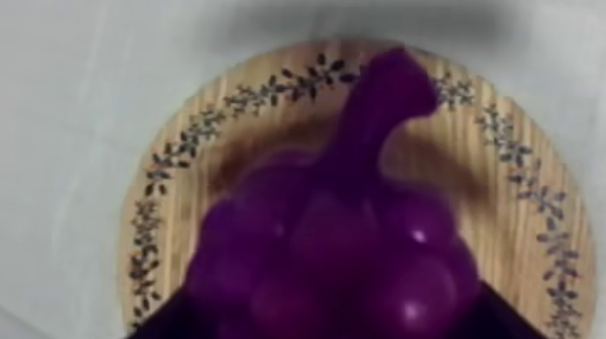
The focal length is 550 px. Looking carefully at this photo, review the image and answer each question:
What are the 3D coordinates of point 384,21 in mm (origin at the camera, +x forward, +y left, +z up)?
(317, -48, 90)

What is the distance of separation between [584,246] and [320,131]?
171 mm

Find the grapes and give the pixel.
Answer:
[337, 274]

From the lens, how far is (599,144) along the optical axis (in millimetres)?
288

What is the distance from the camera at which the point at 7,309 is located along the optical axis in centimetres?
40.6

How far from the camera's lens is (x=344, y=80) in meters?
0.317

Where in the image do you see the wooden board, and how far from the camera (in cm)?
(527, 190), 29.2 cm

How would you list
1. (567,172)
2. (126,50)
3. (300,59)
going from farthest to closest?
(126,50) → (300,59) → (567,172)

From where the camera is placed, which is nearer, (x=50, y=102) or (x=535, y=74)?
(x=535, y=74)

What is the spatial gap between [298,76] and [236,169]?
7.0 centimetres

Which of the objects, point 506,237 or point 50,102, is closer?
point 506,237

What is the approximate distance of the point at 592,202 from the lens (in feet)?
0.953

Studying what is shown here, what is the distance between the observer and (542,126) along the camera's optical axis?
0.297 m

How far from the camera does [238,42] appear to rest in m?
0.341

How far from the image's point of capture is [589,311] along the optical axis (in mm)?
280

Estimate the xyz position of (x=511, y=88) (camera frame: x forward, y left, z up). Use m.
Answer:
(0.300, -0.122, 0.048)

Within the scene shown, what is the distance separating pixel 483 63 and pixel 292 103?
117 mm

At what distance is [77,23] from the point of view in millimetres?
373

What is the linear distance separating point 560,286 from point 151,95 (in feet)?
0.949
